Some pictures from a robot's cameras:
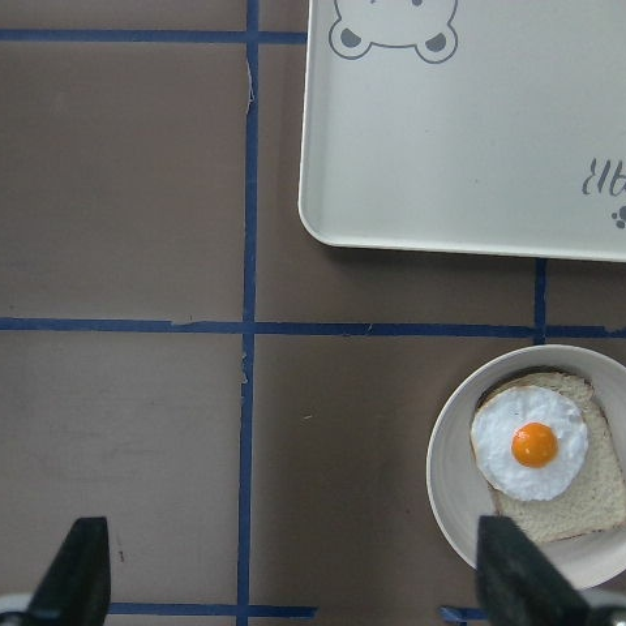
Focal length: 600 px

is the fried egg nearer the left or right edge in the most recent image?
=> right
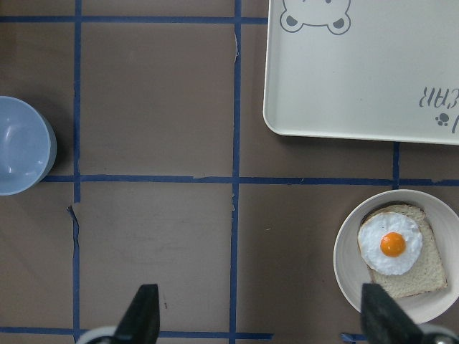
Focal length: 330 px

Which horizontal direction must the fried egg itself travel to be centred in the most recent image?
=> left
